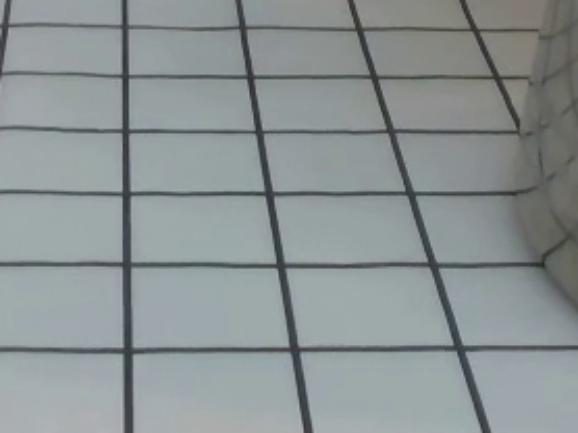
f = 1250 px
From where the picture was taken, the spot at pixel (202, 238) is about 41.1 centimeters away.
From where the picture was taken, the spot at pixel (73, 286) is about 38.6 centimeters away.
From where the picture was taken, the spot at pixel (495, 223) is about 42.9 centimeters away.
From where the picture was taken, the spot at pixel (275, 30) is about 53.4 centimeters away.
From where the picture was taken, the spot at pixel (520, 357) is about 37.4 centimeters away.
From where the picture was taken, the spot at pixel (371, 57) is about 51.9 centimeters away.
